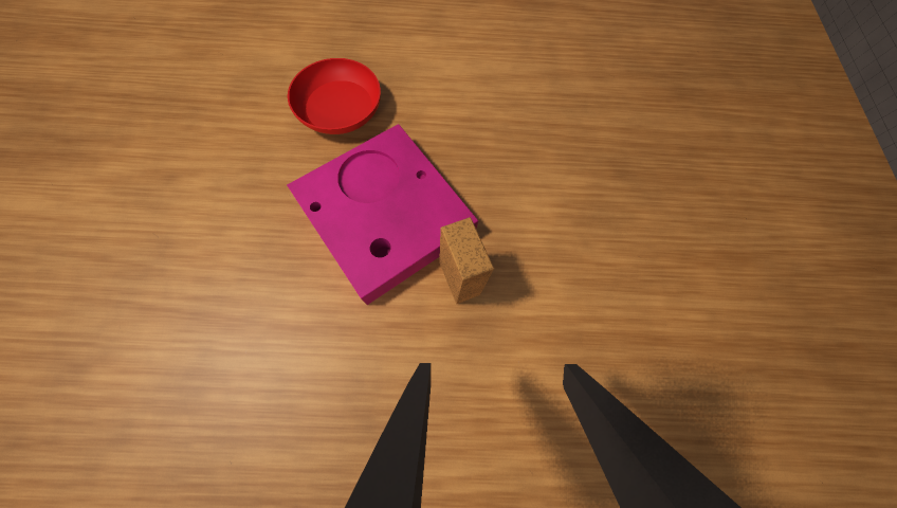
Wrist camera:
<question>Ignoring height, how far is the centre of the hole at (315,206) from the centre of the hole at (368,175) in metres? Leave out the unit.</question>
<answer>0.052</answer>
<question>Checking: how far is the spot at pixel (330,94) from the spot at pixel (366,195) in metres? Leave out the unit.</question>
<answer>0.135</answer>
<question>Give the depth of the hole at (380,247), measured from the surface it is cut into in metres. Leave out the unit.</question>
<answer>0.020</answer>
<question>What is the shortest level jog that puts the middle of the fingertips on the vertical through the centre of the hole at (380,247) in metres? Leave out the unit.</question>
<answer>0.122</answer>
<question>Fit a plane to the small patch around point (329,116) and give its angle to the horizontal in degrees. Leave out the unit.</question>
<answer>0</answer>
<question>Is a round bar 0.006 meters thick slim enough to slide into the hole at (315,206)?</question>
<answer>yes</answer>
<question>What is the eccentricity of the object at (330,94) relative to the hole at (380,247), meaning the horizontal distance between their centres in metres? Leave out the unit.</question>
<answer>0.171</answer>
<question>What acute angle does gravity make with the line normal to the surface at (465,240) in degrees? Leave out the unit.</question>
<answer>0</answer>
